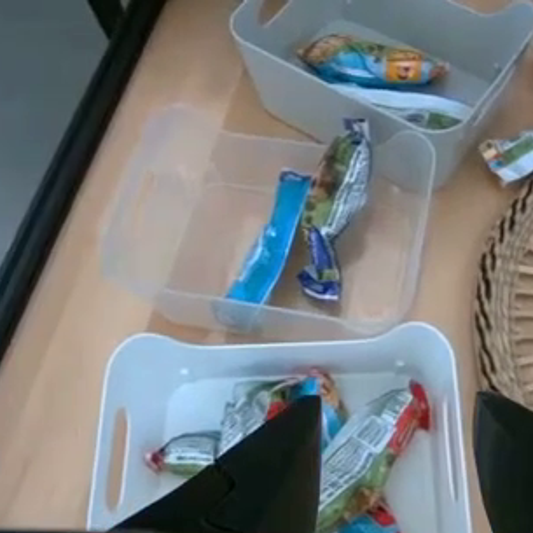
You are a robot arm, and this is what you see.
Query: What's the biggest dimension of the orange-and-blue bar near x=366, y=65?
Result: Probably 13 cm.
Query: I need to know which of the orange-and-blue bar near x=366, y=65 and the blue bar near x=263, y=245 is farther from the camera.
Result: The orange-and-blue bar, it's more distant.
